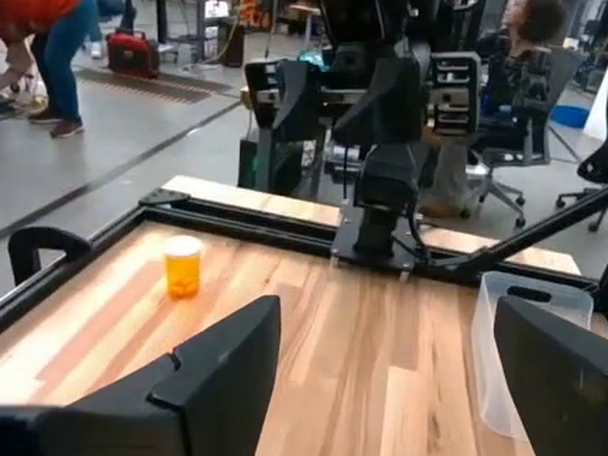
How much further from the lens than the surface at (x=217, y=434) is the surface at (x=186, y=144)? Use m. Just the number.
3.48
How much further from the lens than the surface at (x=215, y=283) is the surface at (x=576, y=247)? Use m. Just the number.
1.94
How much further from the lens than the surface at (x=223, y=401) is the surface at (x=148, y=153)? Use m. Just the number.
3.25
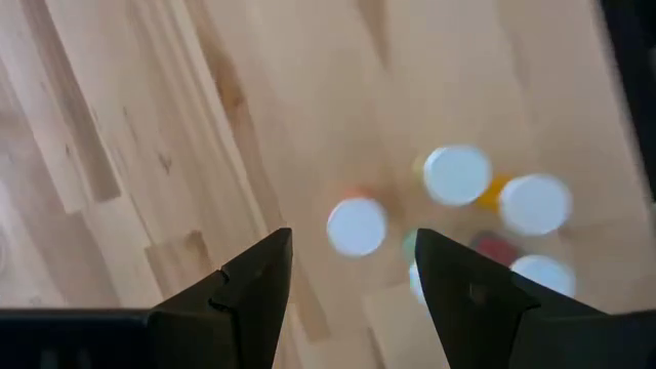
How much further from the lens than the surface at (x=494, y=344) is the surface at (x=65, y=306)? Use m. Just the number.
0.18
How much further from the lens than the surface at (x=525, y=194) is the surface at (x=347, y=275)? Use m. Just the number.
0.08
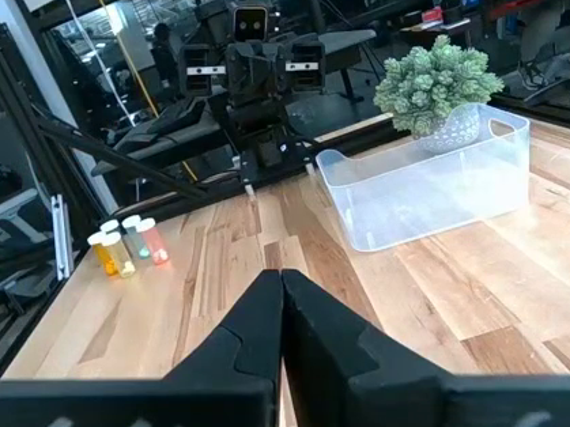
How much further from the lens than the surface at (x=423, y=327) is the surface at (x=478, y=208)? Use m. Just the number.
0.10
